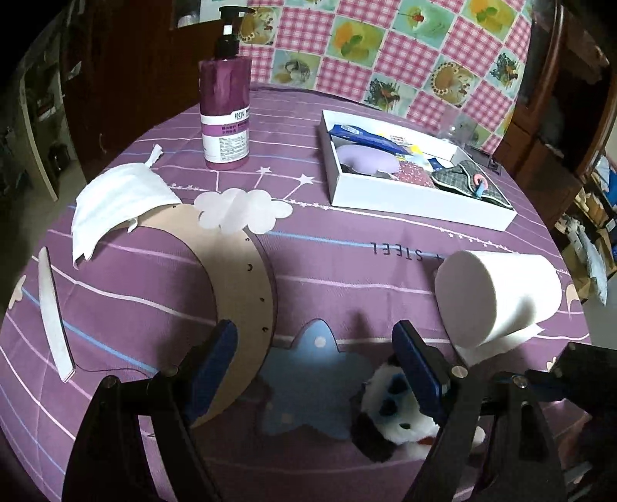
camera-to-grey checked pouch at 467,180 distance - 24.5 centimeters
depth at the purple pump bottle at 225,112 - 19.3 centimeters
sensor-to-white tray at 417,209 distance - 23.3 centimeters
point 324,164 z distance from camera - 28.1 centimeters
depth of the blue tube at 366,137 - 24.5 centimeters
